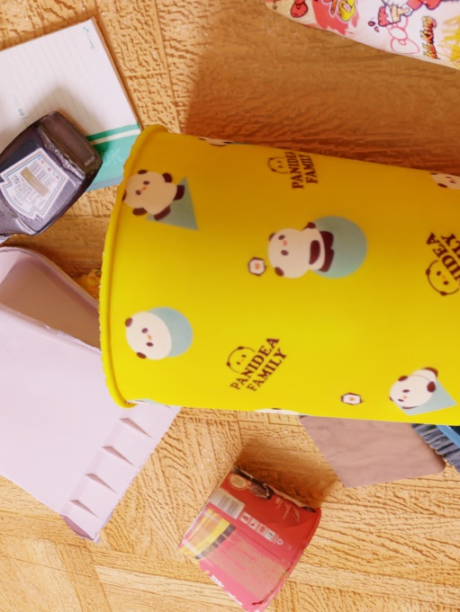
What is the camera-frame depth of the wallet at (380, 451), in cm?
82.5
